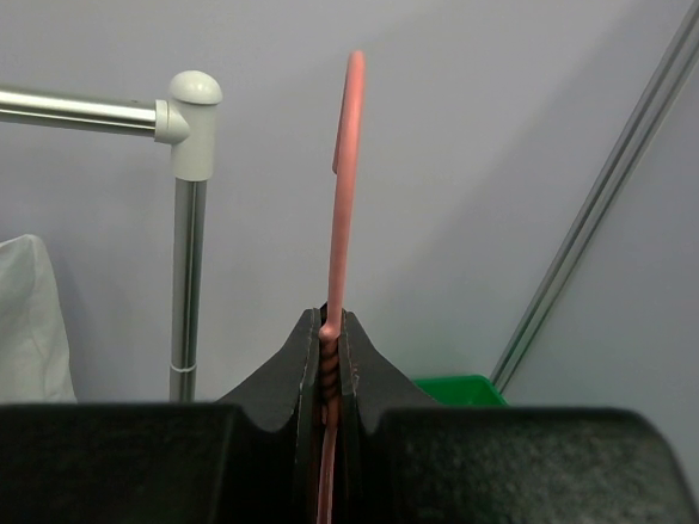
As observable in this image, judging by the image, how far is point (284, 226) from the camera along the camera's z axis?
58.6cm

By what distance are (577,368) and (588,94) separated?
1.449 ft

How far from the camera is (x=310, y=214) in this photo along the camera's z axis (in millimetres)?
590

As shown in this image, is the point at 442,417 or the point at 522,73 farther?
the point at 522,73

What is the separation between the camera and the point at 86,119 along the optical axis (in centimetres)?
25.4

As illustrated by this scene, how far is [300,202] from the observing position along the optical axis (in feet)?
1.892

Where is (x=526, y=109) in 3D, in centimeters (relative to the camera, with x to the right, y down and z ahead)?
(23.8, -20.6, 63.0)

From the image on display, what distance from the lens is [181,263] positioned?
0.329 metres

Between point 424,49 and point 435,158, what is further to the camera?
point 435,158

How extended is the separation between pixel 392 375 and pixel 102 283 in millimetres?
533

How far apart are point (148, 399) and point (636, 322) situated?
0.732 meters

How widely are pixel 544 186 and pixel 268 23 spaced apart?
1.553 ft

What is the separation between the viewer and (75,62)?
416 mm

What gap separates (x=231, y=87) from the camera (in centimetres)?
47.7

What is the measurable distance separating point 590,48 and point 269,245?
495 mm

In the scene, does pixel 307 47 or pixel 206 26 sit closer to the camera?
pixel 206 26

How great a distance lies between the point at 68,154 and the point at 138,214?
0.089 meters

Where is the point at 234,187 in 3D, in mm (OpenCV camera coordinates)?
(-132, -85, 535)

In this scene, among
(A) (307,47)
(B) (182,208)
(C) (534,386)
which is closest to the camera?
(B) (182,208)

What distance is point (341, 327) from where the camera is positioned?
0.410 ft

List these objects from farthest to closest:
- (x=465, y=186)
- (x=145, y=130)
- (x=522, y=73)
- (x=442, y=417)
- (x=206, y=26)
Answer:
1. (x=465, y=186)
2. (x=522, y=73)
3. (x=206, y=26)
4. (x=145, y=130)
5. (x=442, y=417)

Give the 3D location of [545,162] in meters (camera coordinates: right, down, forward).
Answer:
(0.289, -0.146, 0.693)

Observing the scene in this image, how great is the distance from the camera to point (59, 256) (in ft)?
1.638
